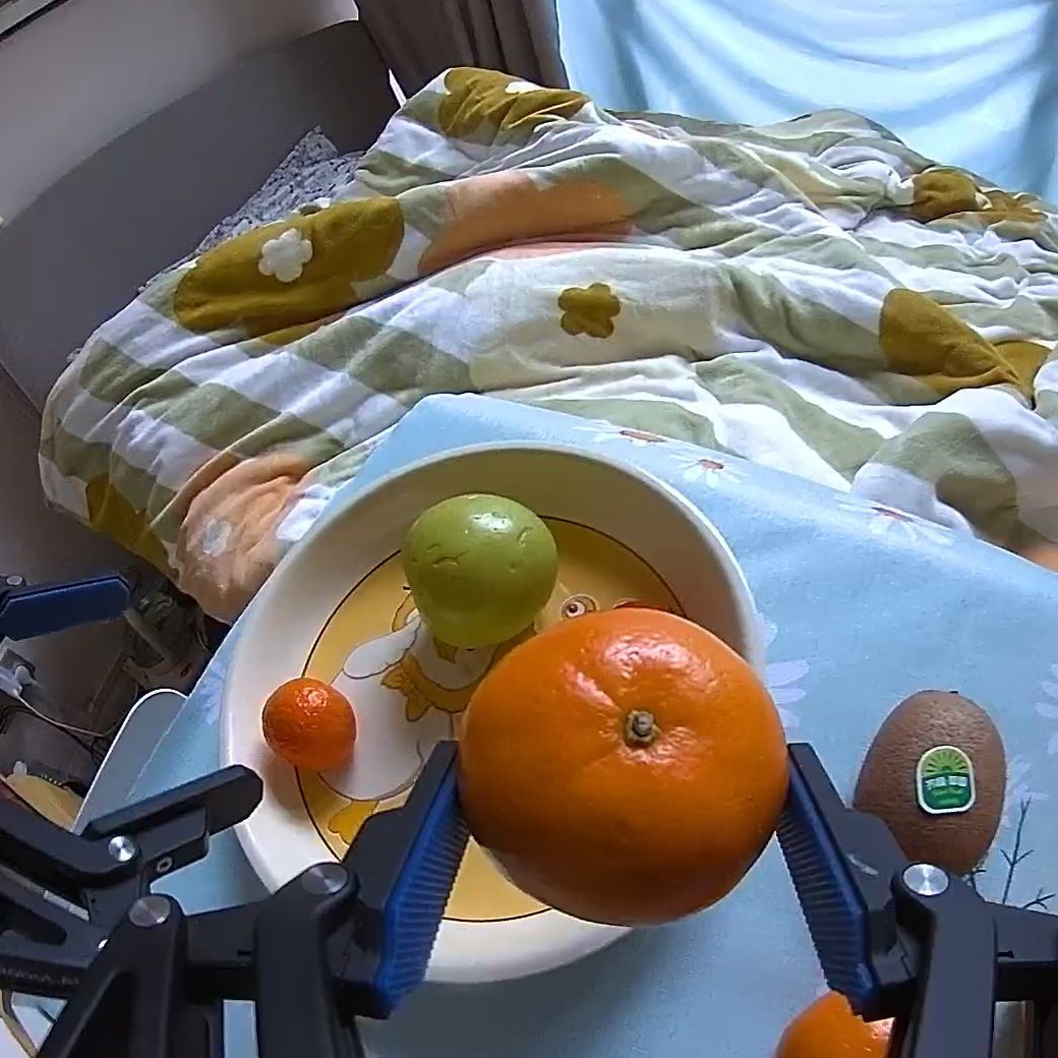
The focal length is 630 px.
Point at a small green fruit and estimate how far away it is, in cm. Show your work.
Position in the image: (478, 559)
Edge pixels: (413, 600), (550, 532)
Size in the image = sqrt((550 - 413)**2 + (600 - 532)**2) = 153 px
Physical size ~ 5.2 cm
Distance = focal length * physical size / size in the image = 630 * 5.2 / 153 = 21.4 cm
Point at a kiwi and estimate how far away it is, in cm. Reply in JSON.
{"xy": [936, 760], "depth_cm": 16.4}
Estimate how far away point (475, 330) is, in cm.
60.2
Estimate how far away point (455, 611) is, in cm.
20.3
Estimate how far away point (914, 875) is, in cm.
7.1
